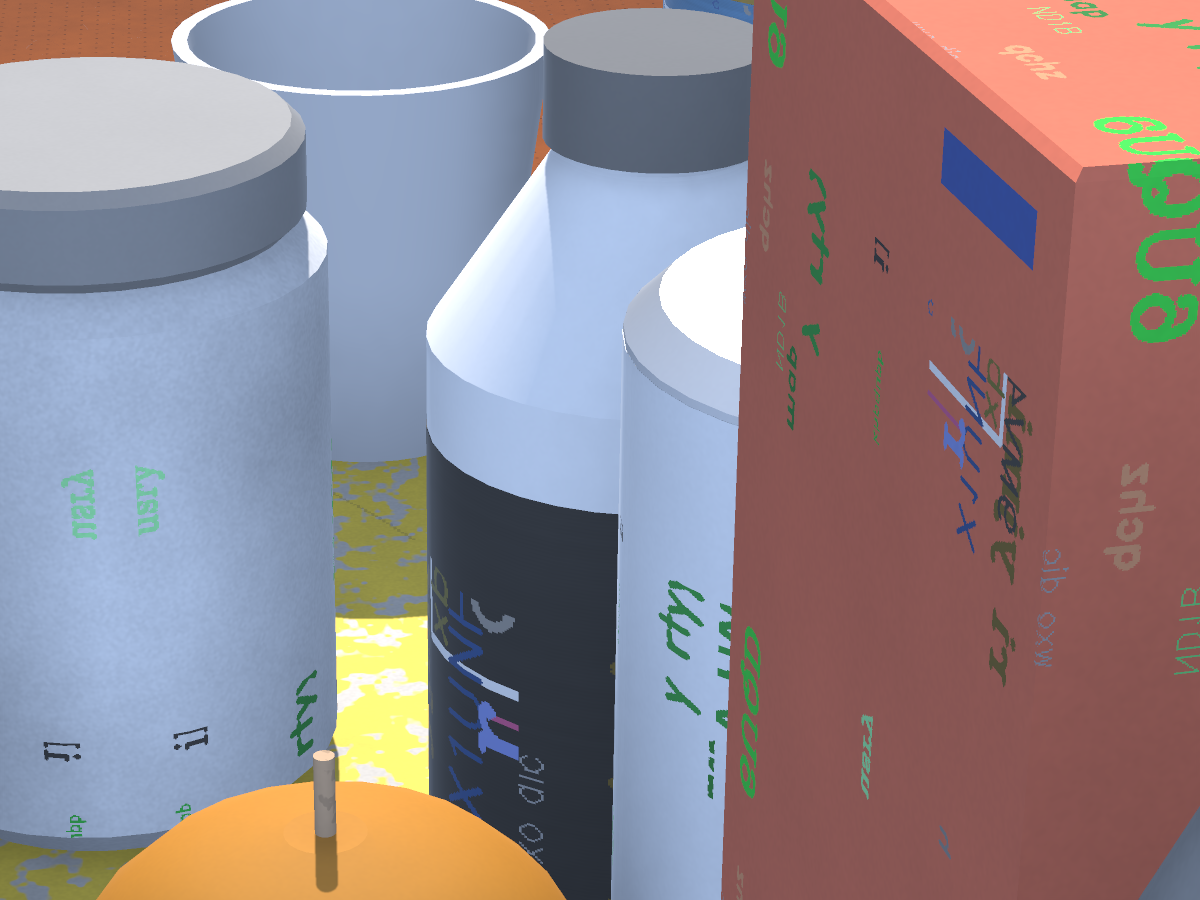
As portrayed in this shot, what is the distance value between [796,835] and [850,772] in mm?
20

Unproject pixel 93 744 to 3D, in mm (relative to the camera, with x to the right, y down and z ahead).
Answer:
(-75, 43, 467)

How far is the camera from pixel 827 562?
0.899 ft

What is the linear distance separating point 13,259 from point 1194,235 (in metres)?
0.254

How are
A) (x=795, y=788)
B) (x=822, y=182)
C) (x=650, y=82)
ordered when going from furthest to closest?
(x=650, y=82)
(x=795, y=788)
(x=822, y=182)

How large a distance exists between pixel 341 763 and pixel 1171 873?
1.037ft

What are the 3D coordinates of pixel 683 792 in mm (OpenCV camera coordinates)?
(10, 39, 365)

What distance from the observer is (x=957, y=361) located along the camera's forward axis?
23.8 centimetres

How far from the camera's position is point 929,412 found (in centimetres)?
24.5

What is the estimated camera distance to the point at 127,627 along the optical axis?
0.460 meters

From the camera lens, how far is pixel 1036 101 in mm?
226

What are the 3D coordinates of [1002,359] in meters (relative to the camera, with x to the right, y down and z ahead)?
(0.029, -0.007, 0.229)

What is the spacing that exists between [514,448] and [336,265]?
0.611 ft

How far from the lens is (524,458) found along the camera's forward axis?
410 mm

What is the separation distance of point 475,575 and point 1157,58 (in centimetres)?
20.1

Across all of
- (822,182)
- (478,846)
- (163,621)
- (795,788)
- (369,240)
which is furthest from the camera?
(369,240)

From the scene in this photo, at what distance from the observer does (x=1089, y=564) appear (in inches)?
8.87

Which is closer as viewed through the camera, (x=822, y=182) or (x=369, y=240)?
(x=822, y=182)

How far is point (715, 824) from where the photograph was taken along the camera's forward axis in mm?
363

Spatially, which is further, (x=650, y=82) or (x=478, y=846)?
(x=650, y=82)

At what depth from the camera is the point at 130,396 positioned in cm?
44.6

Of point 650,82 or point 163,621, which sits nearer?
point 650,82
